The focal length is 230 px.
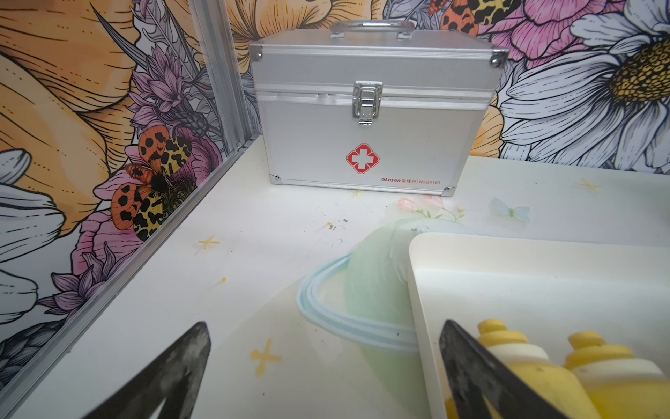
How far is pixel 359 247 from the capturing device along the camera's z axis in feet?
0.83

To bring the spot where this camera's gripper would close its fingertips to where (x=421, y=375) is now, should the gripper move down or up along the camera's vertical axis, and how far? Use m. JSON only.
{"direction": "down", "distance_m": 0.065}

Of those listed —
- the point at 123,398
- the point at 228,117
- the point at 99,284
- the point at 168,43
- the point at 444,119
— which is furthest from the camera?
the point at 228,117

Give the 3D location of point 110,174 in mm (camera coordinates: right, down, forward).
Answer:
(-250, -30, 270)

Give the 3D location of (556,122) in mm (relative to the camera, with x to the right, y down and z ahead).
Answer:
(358, -118, 367)

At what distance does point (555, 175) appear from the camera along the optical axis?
350 mm

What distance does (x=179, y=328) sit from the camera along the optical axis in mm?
193

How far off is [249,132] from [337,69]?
0.31 m

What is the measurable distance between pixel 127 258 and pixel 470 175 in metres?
0.49

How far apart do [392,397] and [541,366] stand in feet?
0.31

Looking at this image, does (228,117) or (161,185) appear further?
(228,117)

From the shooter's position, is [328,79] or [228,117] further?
[228,117]

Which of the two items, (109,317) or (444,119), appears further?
(444,119)

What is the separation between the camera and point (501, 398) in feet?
0.21

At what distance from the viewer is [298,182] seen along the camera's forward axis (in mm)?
325

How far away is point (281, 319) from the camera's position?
197mm

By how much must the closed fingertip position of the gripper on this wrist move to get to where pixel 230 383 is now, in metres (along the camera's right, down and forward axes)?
(-0.069, 0.069, 0.071)

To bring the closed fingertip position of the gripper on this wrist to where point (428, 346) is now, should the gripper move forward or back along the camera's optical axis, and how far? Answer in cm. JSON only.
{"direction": "forward", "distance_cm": 5.4}

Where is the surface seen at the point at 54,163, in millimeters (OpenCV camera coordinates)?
(-257, -34, 220)

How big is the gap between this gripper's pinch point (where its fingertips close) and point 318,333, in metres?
0.10

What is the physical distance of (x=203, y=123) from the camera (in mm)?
407

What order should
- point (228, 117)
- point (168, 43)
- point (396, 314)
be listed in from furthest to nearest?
point (228, 117) → point (168, 43) → point (396, 314)

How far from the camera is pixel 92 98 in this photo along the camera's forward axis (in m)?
0.24

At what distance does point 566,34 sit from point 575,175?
0.18m

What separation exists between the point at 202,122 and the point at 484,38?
451mm

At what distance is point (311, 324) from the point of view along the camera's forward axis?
0.19 m

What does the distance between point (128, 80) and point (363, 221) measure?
318mm
